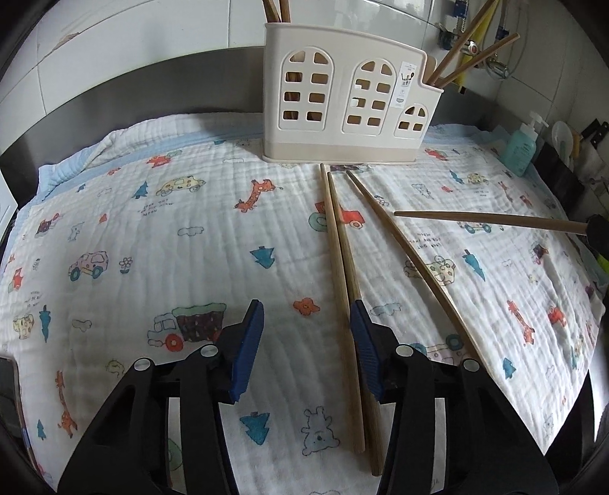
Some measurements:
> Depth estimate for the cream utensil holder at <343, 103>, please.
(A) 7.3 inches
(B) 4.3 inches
(A)
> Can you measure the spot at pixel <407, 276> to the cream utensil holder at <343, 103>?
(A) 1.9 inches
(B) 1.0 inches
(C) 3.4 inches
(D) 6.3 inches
(D)
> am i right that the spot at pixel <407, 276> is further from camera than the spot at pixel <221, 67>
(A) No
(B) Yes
(A)
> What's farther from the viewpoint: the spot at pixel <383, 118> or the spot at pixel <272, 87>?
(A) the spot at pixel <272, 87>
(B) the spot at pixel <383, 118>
(B)
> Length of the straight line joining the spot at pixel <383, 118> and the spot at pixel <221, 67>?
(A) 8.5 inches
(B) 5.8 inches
(A)
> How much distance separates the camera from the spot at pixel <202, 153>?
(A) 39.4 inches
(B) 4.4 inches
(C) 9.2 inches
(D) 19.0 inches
(C)
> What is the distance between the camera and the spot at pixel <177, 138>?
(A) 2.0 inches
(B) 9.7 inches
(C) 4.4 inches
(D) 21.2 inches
(B)
